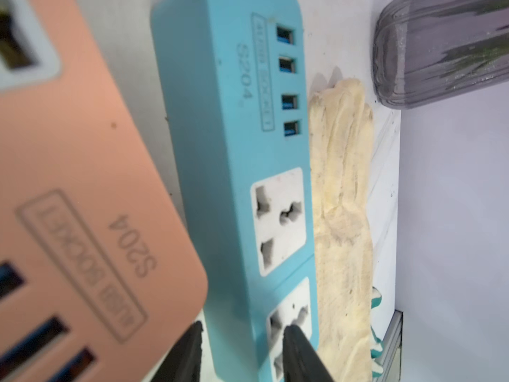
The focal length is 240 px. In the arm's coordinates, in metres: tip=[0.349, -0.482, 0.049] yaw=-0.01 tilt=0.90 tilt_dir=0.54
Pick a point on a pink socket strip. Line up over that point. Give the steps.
Pink socket strip: at (23, 178)
Going straight down, the gripper lands at: (246, 337)
Gap right in the picture: about -0.064 m
Gap up in the picture: about 0.057 m
Picture right, in the arm's axes = (cos(yaw), sin(yaw)) = (cos(-0.01), sin(-0.01)) = (1.000, -0.010)
Picture up, in the arm's axes = (-sin(yaw), cos(yaw)) = (0.010, 1.000)
Move = gap right * picture right + gap up * picture up = -0.064 * (1.000, -0.010) + 0.057 * (0.010, 1.000) = (-0.063, 0.058) m
Goal = tip + move = (0.349, -0.482) + (-0.063, 0.058) = (0.286, -0.424) m
Distance to move = sqrt((-0.063)^2 + 0.058^2) = 0.086 m
Lined up before moving (within 0.02 m)? 0.086 >= 0.02, so no
